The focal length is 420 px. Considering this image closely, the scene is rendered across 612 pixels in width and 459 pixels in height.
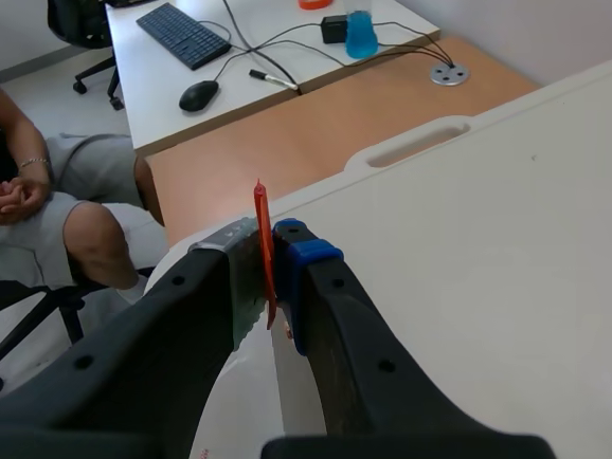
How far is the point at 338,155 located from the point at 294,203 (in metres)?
0.364

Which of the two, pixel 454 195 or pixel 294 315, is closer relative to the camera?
pixel 294 315

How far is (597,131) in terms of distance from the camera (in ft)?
1.126

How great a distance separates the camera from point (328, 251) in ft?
0.336

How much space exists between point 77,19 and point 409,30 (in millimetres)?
1732

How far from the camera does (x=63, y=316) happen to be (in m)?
1.287

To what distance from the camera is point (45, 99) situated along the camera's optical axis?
7.825 ft

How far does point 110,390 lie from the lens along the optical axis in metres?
0.062

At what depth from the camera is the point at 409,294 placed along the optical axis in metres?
0.286

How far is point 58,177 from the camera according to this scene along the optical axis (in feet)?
3.381

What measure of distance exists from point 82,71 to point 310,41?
2.152 metres

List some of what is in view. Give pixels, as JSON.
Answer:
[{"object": "thin orange handle", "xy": [263, 223]}]

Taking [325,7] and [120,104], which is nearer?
[325,7]

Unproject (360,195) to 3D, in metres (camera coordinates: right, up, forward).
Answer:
(0.046, 0.029, 0.345)

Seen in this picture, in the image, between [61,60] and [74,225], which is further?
[61,60]

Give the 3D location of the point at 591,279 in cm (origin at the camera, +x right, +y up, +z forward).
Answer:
(18.9, -3.3, 26.9)

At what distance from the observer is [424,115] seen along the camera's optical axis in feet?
2.361

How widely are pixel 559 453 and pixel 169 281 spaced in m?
0.232
